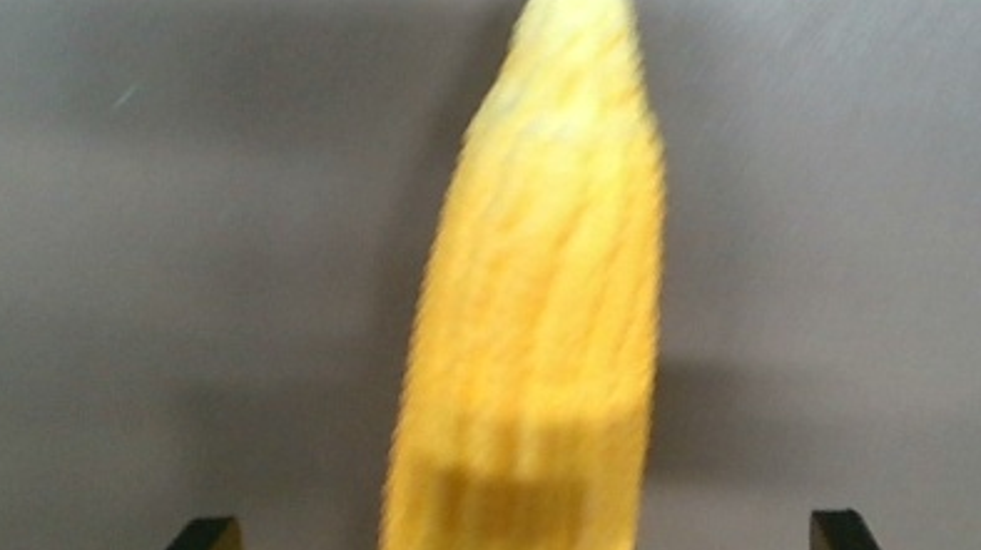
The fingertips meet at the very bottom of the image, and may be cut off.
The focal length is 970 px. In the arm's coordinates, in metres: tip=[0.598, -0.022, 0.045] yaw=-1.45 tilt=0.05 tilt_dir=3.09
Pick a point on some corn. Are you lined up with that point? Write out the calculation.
Corn: at (529, 382)
Going straight down, the gripper lands at: (530, 526)
Offset right in the image ≈ 0.000 m
Offset up in the image ≈ 0.026 m
Image right, in the arm's axes = (cos(yaw), sin(yaw)) = (cos(-1.45), sin(-1.45)) = (0.121, -0.993)
Image up, in the arm's axes = (-sin(yaw), cos(yaw)) = (0.993, 0.121)
Move = offset right * image right + offset up * image up = 0.000 * (0.121, -0.993) + 0.026 * (0.993, 0.121) = (0.026, 0.003) m
New position = tip + move = (0.598, -0.022) + (0.026, 0.003) = (0.624, -0.019) m
Distance to move = sqrt(0.026^2 + 0.003^2) = 0.026 m
Lined up (within 0.02 m)? 0.026 >= 0.02, so no
